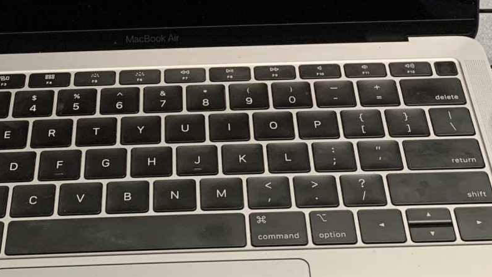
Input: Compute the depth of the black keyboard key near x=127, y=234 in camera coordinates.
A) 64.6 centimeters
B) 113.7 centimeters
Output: A
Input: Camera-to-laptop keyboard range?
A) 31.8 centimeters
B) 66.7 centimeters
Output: B
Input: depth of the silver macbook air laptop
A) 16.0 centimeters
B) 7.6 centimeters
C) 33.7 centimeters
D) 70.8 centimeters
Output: D
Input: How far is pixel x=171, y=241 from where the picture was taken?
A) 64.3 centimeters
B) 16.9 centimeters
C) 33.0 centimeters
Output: A
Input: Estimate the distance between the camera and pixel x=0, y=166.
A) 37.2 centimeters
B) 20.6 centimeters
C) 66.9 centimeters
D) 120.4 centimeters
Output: C
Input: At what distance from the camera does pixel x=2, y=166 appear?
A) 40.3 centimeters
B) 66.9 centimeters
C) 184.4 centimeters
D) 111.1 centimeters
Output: B
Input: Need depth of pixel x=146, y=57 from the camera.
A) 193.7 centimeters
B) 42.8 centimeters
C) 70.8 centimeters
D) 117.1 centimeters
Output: C
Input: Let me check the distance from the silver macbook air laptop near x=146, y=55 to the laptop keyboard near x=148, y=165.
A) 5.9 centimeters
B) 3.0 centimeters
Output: A
